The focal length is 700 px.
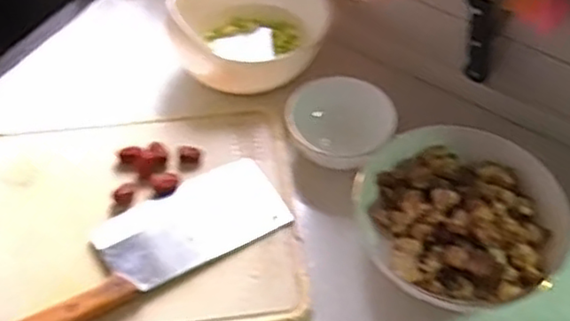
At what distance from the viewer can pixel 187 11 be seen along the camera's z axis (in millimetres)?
901

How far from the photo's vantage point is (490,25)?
811 millimetres

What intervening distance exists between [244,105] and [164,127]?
102mm

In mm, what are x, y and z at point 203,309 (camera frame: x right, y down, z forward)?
(-80, 147, 687)

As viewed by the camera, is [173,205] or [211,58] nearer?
[173,205]

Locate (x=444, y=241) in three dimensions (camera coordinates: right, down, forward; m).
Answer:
(0.164, 0.083, 0.717)

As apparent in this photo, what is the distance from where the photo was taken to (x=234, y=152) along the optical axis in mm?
810

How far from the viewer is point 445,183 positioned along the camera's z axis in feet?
2.43

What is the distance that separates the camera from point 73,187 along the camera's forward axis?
29.96 inches

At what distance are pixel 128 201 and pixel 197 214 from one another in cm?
7.7

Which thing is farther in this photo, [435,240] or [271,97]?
[271,97]

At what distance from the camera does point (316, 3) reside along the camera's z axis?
2.947ft

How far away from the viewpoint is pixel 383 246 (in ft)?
2.38

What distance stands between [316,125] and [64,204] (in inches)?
12.07

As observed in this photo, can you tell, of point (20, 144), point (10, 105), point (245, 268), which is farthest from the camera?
point (10, 105)

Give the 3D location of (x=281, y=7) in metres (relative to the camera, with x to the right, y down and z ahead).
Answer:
(-0.005, -0.200, 0.916)

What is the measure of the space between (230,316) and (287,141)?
22.9 cm

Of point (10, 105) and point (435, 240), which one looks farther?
point (10, 105)

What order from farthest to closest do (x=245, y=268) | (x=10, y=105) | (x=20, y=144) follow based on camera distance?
(x=10, y=105) → (x=20, y=144) → (x=245, y=268)

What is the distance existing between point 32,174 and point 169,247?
184 millimetres

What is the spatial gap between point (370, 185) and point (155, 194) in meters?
0.24

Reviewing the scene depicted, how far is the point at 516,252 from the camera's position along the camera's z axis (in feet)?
2.30

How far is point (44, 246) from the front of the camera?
2.369 feet
